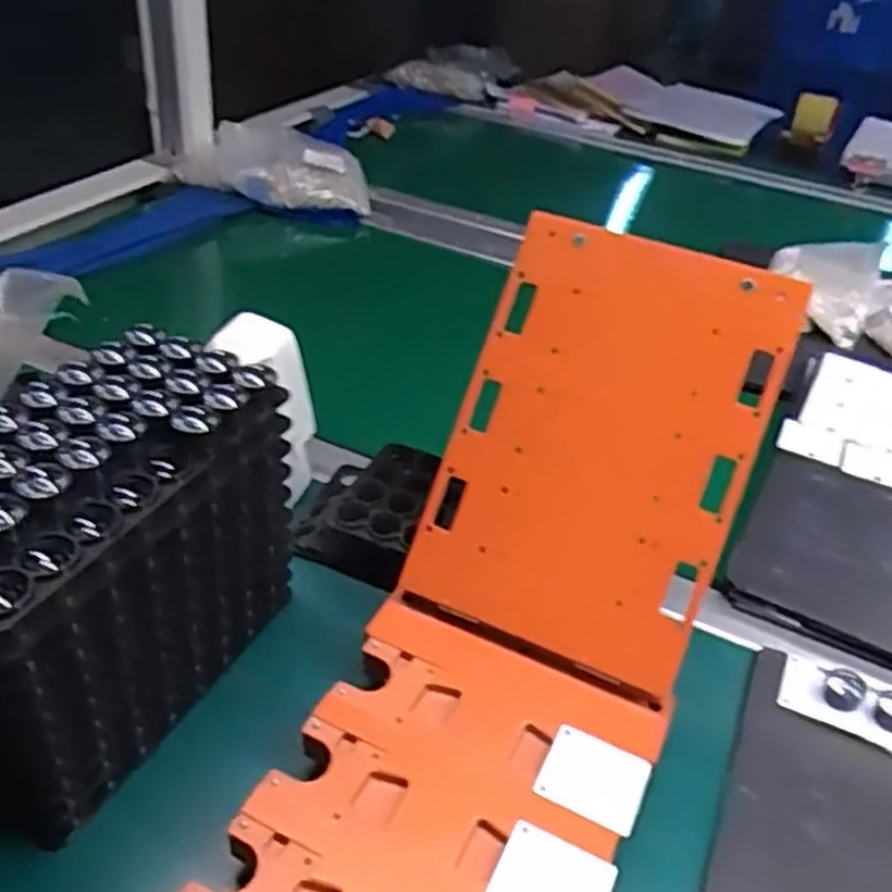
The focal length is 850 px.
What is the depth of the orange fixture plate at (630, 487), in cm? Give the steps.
Endpoints: (677, 245), (531, 646)
Physical size ≈ 23.7 cm
Apparent size = √((677 − 531)² + (646 − 245)²) = 427 px
Distance from the camera = focal length × physical size / apparent size = 850 × 23.7 / 427 = 47.2 cm
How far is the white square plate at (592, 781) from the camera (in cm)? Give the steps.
Endpoints: (543, 759), (641, 803)
Physical size ≈ 5.3 cm
Apparent size = √((641 − 543)² + (803 − 759)²) = 107 px
Distance from the camera = focal length × physical size / apparent size = 850 × 5.3 / 107 = 42.1 cm
